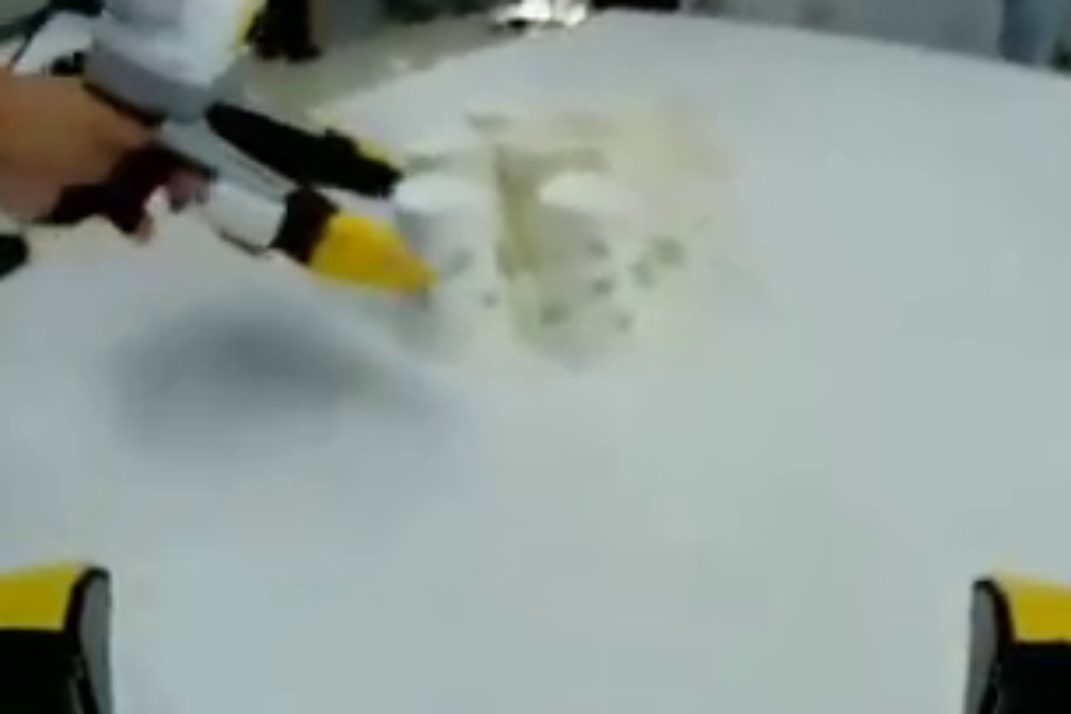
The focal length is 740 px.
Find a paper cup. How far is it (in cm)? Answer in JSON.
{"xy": [442, 211], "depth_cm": 34.8}
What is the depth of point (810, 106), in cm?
71.8
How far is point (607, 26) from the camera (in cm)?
115.8
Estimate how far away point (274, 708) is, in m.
0.20
